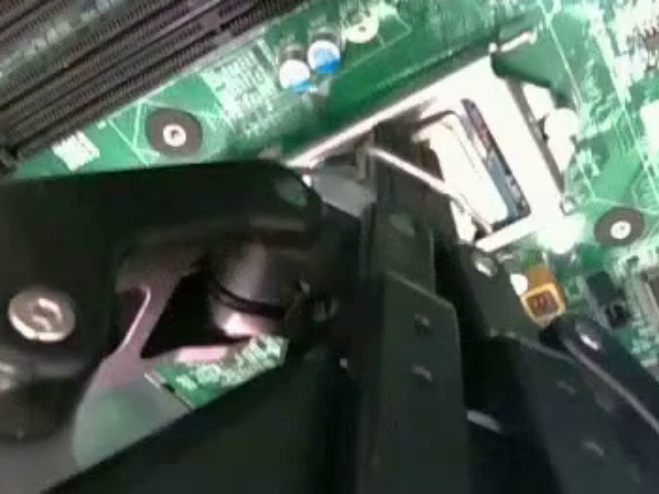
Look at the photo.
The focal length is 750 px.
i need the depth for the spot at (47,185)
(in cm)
approximately 9.0 centimeters
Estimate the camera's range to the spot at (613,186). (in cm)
approximately 17.3 centimeters
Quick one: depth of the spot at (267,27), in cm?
approximately 14.4 centimeters
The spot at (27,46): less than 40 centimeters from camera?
yes
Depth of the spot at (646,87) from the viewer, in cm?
approximately 15.7 centimeters
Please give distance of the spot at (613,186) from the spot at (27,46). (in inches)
approximately 5.2 inches
